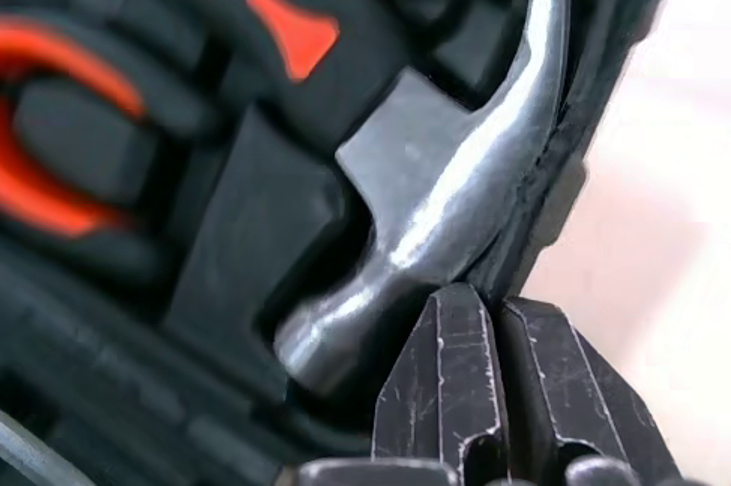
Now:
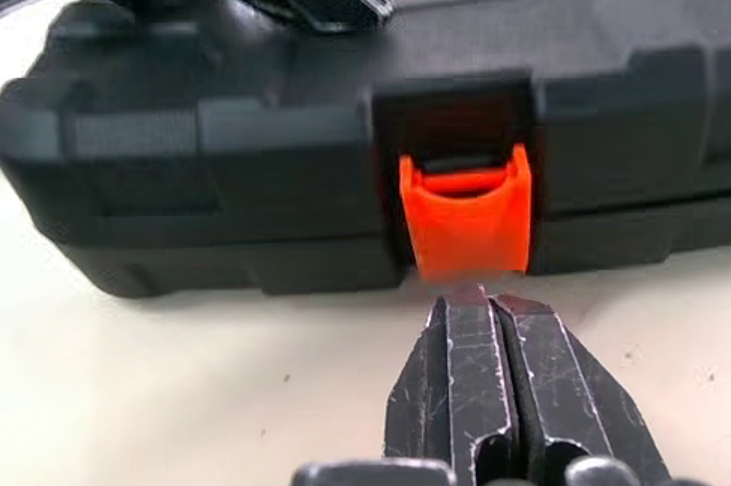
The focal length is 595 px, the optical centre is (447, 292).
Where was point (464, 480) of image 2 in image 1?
on the gripper
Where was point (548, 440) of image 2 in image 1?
on the gripper
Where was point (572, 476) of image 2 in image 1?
on the gripper
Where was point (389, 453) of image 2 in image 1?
on the gripper
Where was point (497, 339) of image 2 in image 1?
on the gripper
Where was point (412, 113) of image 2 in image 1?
out of view
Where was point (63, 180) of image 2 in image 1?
out of view
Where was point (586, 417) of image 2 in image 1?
on the gripper
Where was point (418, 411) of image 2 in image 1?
on the gripper
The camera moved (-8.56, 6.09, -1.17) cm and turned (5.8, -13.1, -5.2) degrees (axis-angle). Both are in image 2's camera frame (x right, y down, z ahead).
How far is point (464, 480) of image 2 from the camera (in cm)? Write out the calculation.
In image 1: it moves with the camera, so can't triangulate
Estimated depth ≈ 5.8 cm
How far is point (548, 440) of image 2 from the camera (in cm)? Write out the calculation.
In image 1: it moves with the camera, so can't triangulate
Estimated depth ≈ 6.2 cm
